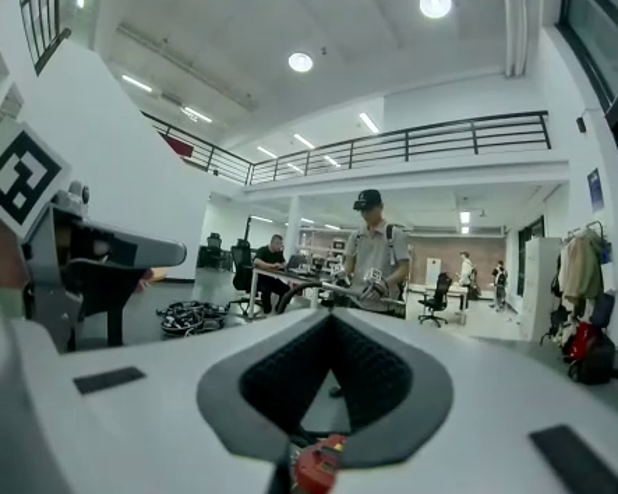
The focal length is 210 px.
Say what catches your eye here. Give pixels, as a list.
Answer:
- vacuum cleaner (317, 465)

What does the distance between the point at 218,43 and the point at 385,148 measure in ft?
18.653

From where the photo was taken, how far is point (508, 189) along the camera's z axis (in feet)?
8.702

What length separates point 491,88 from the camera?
8.054 feet

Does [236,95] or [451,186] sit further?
[236,95]

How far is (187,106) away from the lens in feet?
22.336

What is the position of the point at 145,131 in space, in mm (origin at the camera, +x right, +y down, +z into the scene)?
(-3009, -1897, 2932)

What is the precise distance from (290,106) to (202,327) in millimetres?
6405

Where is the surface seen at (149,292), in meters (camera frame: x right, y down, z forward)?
(-2.580, 0.822, 3.085)

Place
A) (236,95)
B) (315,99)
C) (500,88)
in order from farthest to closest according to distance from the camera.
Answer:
(236,95) → (315,99) → (500,88)

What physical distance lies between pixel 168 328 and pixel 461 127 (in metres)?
5.370

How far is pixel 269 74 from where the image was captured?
511.6 centimetres

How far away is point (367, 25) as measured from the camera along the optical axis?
301.2cm

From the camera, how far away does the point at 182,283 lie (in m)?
4.176

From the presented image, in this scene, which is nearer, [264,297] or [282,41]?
[264,297]

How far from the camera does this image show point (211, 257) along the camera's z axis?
6832mm

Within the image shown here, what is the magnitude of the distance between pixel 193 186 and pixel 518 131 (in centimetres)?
658.2

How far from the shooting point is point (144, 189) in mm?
3190
